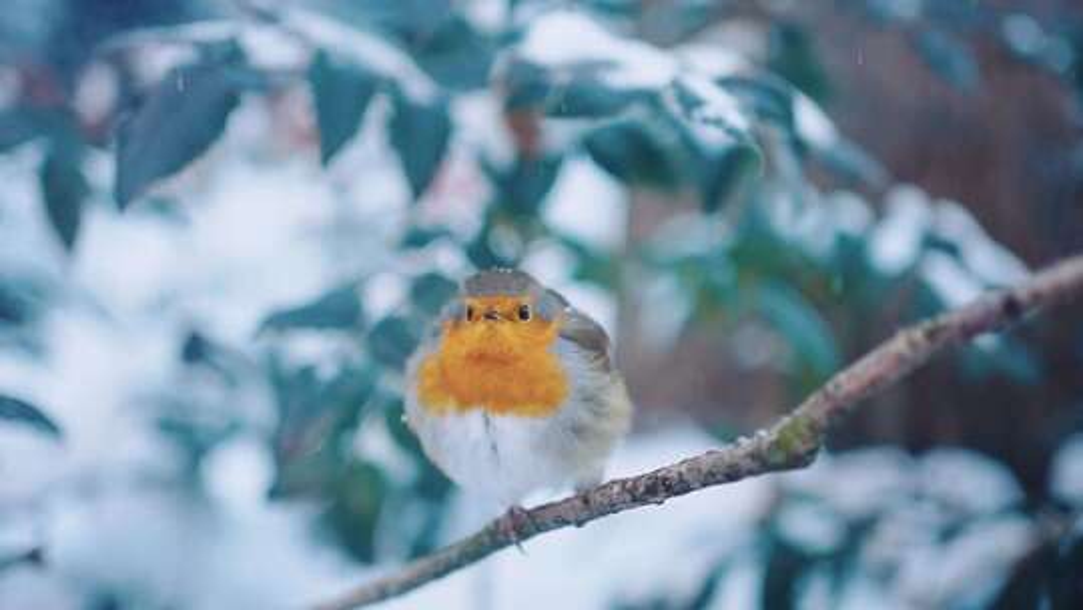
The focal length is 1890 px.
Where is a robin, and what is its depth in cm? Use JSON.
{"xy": [516, 390], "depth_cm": 81.6}
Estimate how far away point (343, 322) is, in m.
0.860
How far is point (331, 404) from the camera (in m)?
0.836
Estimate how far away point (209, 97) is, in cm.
76.9
